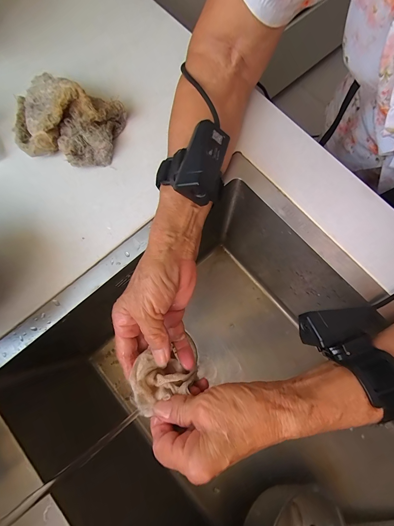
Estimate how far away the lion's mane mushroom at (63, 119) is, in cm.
28.4
